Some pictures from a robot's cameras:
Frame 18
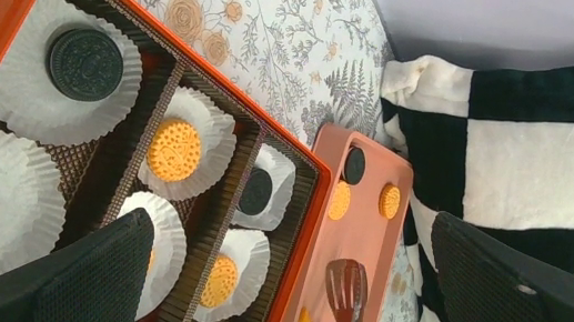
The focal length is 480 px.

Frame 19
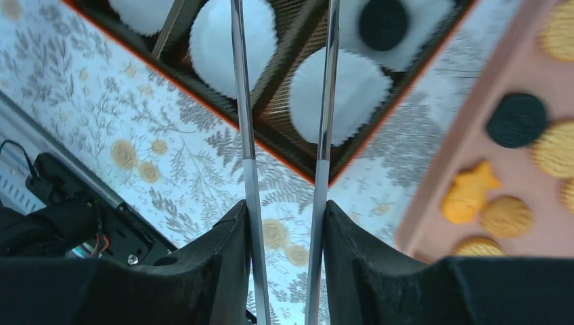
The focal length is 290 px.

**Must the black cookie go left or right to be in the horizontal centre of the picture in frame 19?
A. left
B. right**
A

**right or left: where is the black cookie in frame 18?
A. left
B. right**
A

